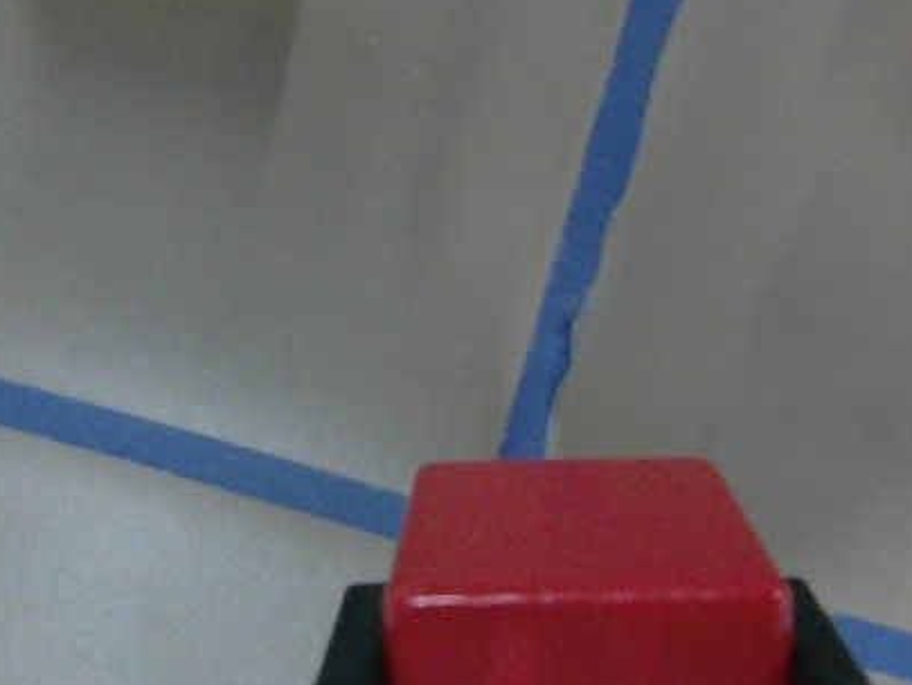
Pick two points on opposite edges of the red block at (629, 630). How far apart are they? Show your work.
Real span ≈ 4.9 cm
Edge pixels: (388, 630), (791, 630)
Span in the image = 791 - 388 = 403 px
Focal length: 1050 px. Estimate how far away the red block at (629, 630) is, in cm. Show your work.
Depth = focal length · real span / span in the image = 1050 · 4.9 / 403 = 12.8 cm
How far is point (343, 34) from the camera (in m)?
0.208
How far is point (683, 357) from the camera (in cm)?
21.0
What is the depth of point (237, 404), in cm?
21.8
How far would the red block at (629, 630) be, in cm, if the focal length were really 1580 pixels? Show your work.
Depth = focal length · real span / span in the image = 1580 · 4.9 / 403 = 19.2 cm
